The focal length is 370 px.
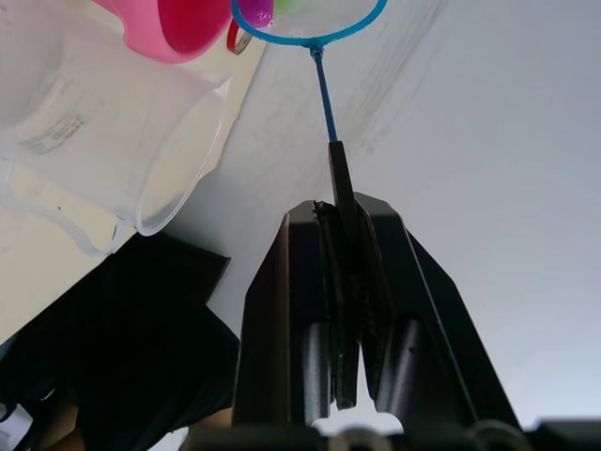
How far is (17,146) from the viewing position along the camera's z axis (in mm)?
218

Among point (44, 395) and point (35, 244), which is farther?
point (44, 395)

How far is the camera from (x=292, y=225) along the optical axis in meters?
0.073

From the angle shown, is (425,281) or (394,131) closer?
(425,281)

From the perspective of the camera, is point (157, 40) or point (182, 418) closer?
point (157, 40)

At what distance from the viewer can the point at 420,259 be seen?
0.221 feet

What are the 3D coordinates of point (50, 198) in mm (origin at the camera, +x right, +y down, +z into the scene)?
(-219, -21, 319)

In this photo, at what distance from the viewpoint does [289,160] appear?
826 millimetres

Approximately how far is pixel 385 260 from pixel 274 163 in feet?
2.582

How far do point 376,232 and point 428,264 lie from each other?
0.011m

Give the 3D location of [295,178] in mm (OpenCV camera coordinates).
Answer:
(-11, -102, 842)

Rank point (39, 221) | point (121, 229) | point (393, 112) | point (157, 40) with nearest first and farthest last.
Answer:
1. point (157, 40)
2. point (39, 221)
3. point (121, 229)
4. point (393, 112)

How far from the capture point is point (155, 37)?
0.571ft

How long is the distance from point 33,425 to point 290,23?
1080 mm

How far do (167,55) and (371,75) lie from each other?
2.003 feet

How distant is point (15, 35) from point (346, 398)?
0.249m

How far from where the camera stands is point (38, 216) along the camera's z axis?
0.319 m

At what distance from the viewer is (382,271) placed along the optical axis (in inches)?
2.48

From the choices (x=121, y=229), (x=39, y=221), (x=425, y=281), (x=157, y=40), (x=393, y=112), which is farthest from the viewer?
(x=393, y=112)

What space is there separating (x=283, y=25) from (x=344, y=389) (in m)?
0.158

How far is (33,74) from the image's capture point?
0.670 feet

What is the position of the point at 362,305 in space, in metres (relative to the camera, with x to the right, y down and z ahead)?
(0.011, 0.015, 0.067)

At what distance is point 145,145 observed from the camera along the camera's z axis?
0.676ft
